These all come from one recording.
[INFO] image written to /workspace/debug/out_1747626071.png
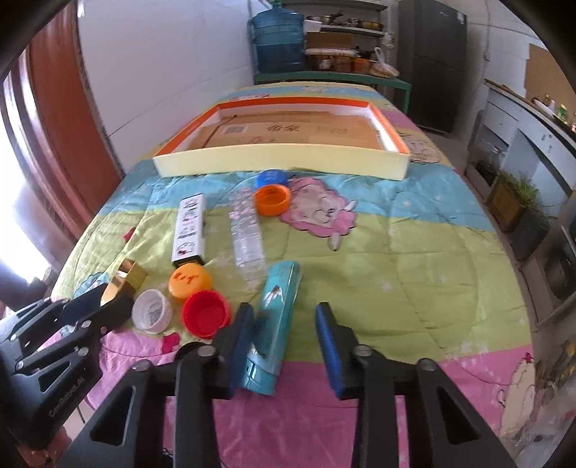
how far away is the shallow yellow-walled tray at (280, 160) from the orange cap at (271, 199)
56 millimeters
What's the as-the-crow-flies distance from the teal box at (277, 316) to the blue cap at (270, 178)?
133 millimeters
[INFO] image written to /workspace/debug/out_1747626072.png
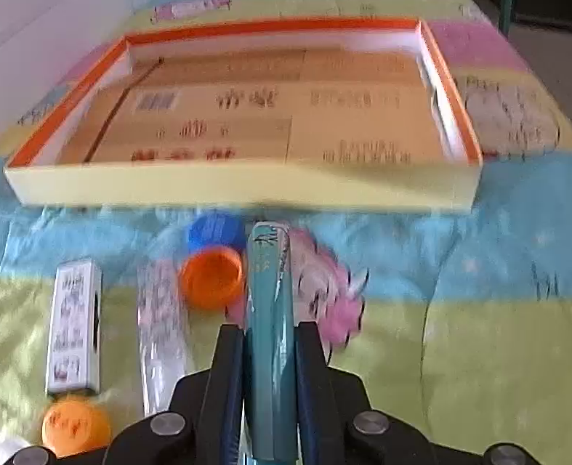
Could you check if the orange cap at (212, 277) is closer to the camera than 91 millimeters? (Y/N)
N
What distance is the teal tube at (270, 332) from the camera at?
111 millimeters
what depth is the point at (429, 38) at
344 millimeters
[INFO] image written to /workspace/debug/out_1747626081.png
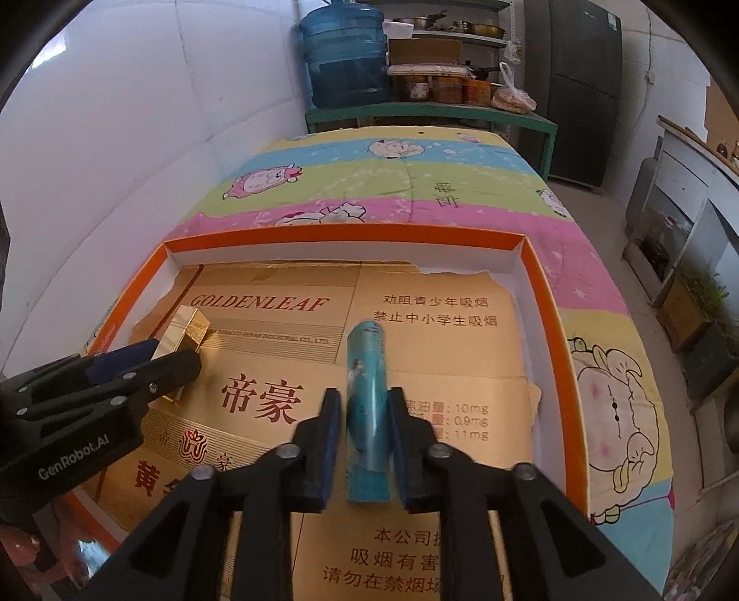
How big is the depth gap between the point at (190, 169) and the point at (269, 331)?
156 millimeters
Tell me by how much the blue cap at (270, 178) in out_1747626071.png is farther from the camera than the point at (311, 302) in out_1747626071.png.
64 millimeters
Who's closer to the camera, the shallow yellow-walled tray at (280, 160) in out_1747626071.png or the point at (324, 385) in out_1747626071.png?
the point at (324, 385) in out_1747626071.png
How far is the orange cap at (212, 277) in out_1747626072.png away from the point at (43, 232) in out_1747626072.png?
129 millimeters
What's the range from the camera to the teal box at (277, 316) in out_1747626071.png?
119 millimeters
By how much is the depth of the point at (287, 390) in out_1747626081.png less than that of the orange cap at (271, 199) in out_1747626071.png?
53 millimeters
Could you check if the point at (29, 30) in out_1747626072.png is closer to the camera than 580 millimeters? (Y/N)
Y
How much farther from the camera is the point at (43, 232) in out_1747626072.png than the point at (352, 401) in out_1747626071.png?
161 millimeters
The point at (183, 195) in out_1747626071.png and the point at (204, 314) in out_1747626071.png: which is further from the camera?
the point at (183, 195) in out_1747626071.png
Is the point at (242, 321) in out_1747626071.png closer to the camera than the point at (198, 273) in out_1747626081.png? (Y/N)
Y
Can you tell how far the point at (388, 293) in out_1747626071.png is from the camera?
135 millimeters
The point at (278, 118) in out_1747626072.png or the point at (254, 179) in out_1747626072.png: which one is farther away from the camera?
the point at (278, 118) in out_1747626072.png
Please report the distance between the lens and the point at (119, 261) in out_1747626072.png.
237 millimeters
